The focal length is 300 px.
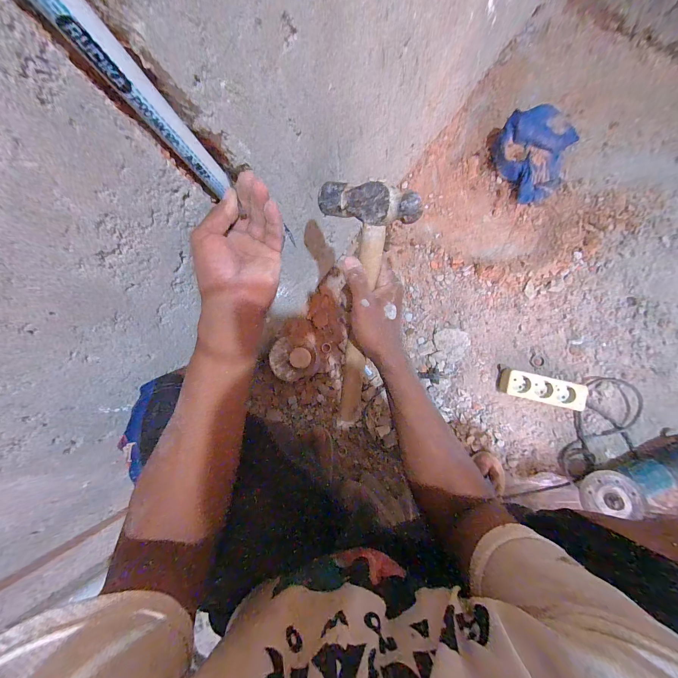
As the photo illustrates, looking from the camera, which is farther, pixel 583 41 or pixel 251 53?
pixel 583 41

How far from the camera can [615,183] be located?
698 mm

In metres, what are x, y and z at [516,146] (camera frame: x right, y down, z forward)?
(0.386, -0.419, 0.643)

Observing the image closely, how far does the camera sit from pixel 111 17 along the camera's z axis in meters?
0.173

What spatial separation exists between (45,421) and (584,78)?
1239 mm

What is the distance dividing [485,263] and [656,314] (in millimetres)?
377

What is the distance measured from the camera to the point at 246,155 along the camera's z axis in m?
0.291

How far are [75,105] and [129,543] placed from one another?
312 millimetres

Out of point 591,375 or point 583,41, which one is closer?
point 591,375

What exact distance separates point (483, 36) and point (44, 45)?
714mm

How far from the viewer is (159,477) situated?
261 millimetres

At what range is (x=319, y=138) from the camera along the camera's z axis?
1.186 ft

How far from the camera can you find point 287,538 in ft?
2.051

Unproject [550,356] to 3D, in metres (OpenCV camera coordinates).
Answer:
(0.472, 0.038, 0.659)

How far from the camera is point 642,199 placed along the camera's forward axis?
2.240 ft

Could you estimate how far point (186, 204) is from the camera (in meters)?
0.274

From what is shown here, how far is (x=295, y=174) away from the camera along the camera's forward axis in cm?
36.9

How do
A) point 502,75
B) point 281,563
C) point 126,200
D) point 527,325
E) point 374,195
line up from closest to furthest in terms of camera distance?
point 126,200 < point 374,195 < point 281,563 < point 527,325 < point 502,75

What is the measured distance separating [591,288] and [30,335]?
937 mm

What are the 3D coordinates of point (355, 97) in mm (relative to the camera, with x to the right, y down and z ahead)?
(21, -303, 371)

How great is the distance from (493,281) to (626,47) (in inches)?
24.75

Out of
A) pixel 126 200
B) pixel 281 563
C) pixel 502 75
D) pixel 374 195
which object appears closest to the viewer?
pixel 126 200
